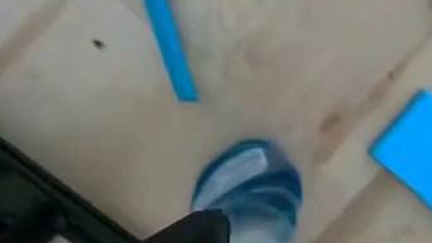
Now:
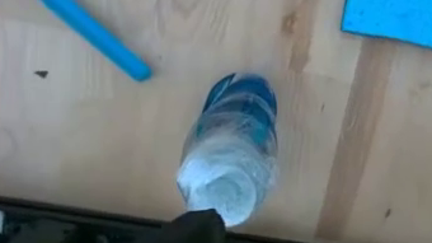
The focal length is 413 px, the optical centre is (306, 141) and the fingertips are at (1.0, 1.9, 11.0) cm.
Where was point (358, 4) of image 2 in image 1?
[394, 140]
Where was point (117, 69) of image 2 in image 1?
[167, 78]
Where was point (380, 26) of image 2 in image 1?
[401, 166]
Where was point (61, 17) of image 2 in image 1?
[148, 10]
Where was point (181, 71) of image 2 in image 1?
[222, 110]
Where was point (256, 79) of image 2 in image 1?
[282, 154]
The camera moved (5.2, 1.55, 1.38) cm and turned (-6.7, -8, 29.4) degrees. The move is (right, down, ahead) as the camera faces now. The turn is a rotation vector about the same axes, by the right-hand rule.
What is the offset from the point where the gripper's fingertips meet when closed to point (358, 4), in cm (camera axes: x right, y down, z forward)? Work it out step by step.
In image 1: (394, 140)
Lens distortion: small
With the camera's turn undone = (394, 140) rotated by (6.7, 8, -29.4) degrees = (430, 32)
Shift in x = 430 - 358 = 72 px
Pixels from centre = 430 - 306 = 124 px
Depth = (focal length * move right - pixels from centre * move ahead) / shift = (413 * 5.2 - 124 * 1.38) / 72 = (2147.6 - 171.12) / 72 = 1976.48 / 72 = 27.5 cm
Right of the camera = (x - centre x) * depth / focal length = (358 - 306) * 27.5 / 413 = 3.5 cm
Down from the camera = (y - centre y) * depth / focal length = (4 - 141) * 27.5 / 413 = -9.1 cm
From the fingertips = (right, down, depth) - fingertips = (3.5, -9.1, 27.5) - (1.0, 1.9, 11.0) = (2.5, -11.0, 16.5) cm
Is that point where the fingertips would close? no
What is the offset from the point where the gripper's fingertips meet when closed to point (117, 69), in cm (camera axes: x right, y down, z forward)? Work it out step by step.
In image 1: (167, 78)
Lens distortion: small
With the camera's turn undone = (167, 78) rotated by (6.7, 8, -29.4) degrees = (201, 94)
Shift in x = 201 - 117 = 84 px
Pixels from centre = 201 - 306 = -105 px
Depth = (focal length * move right - pixels from centre * move ahead) / shift = (413 * 5.2 - (-105) * 1.38) / 84 = (2147.6 - (-144.9)) / 84 = 2292.5 / 84 = 27.3 cm
Right of the camera: about -12.7 cm
Down from the camera: about -4.8 cm
From the fingertips = (right, down, depth) - fingertips = (-12.7, -4.8, 27.3) - (1.0, 1.9, 11.0) = (-13.7, -6.7, 16.3) cm
Is that point where the fingertips would close? no
